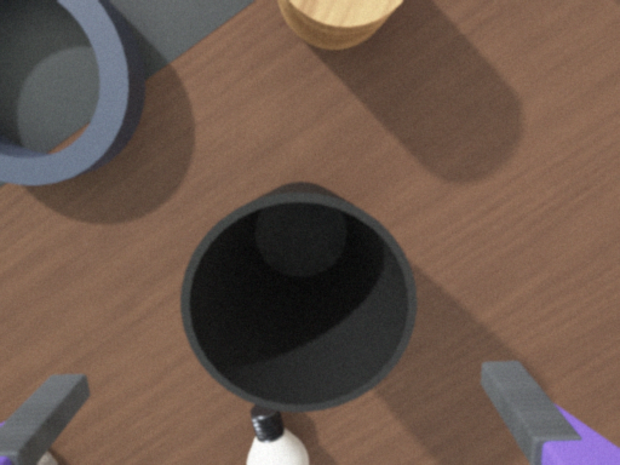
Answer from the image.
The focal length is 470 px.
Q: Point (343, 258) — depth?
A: Approximately 24.9cm.
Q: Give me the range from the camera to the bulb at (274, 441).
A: Approximately 26.0cm.
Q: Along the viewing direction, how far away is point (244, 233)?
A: Approximately 22.2cm.
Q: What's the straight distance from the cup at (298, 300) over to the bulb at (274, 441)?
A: Approximately 8.7cm.
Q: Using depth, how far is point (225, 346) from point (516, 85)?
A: Approximately 19.1cm.
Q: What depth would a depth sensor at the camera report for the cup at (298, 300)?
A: Approximately 23.4cm.
